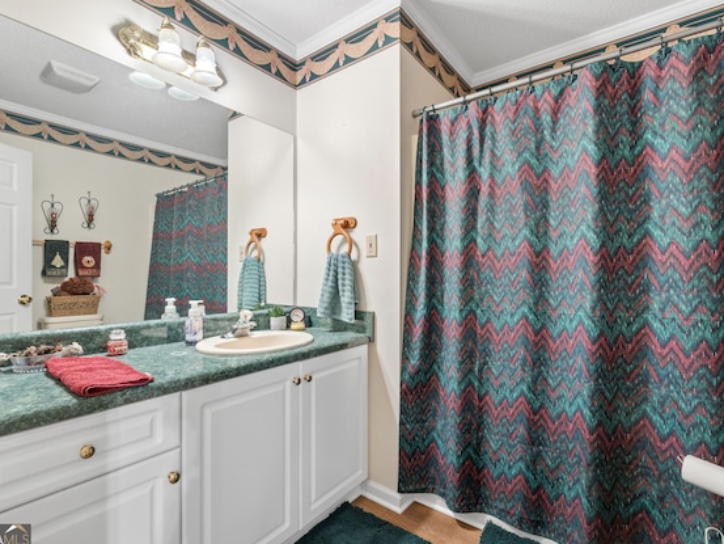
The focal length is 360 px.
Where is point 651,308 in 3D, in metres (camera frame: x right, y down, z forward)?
(1.10, 0.14, 1.35)

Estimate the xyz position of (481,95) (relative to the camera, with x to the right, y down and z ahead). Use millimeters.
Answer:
(563, -833, 1686)

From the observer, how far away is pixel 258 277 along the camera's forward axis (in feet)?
6.92

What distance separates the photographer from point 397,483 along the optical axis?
71.0 inches

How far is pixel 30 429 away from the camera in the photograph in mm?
842

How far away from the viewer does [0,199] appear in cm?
120

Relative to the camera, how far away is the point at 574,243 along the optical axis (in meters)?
1.46

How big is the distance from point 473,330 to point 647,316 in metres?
0.67

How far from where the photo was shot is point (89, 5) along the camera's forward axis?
143cm

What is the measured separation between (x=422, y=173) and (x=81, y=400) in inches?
62.6

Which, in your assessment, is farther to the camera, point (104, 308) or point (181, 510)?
point (104, 308)

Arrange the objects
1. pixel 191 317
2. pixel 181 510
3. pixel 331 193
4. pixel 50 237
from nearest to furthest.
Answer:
pixel 181 510 < pixel 50 237 < pixel 191 317 < pixel 331 193

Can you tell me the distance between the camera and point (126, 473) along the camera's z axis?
99 centimetres

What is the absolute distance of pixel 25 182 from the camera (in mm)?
1263

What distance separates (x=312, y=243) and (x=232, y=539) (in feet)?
4.62

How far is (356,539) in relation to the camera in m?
1.56

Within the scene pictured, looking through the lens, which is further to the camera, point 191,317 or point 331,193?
point 331,193

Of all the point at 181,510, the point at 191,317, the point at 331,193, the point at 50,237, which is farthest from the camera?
the point at 331,193

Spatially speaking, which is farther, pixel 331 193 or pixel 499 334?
pixel 331 193

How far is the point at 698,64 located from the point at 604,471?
1.55 metres

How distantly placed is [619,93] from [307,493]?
2.08 m

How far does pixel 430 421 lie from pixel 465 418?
0.63 ft

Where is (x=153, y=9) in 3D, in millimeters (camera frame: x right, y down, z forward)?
(-925, -1166, 1612)
